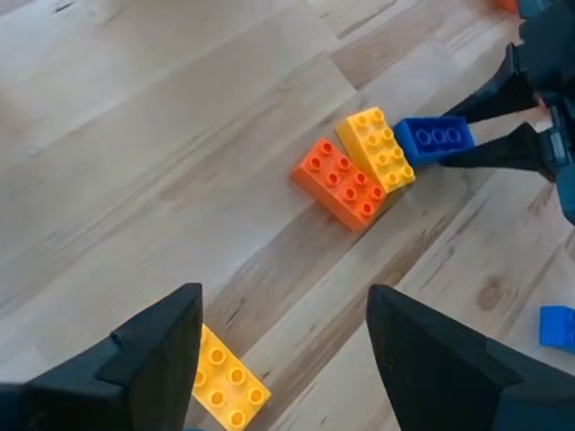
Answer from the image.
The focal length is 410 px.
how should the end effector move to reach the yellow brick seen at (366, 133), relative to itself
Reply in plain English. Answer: 73 mm right, 21 mm up and 217 mm forward, relative to the hand.
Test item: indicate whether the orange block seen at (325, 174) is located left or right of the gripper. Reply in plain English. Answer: The orange block seen at (325, 174)? right.
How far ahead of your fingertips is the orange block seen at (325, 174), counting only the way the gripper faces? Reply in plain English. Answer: 188 mm along the approach axis.
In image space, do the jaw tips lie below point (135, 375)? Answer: No.
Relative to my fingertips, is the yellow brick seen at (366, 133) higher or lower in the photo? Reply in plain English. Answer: In the photo, the yellow brick seen at (366, 133) appears higher than the fingertips.
